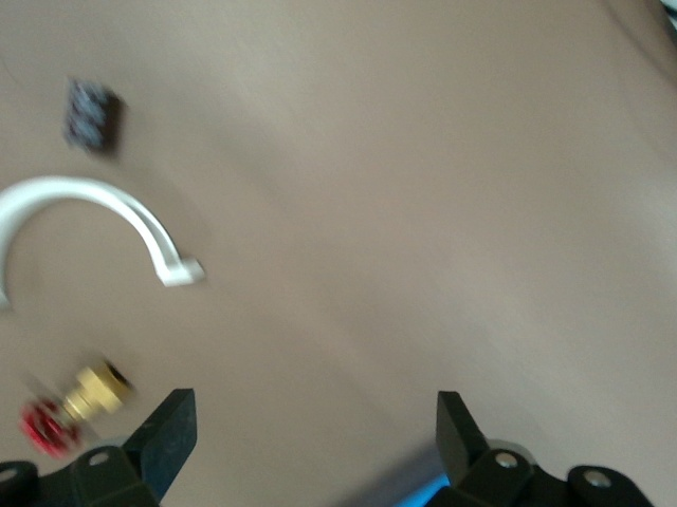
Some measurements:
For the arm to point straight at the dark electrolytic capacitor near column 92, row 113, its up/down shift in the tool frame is 157 mm up.
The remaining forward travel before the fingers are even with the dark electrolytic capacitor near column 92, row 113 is 151 mm.
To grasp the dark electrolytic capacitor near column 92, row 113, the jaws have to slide left.
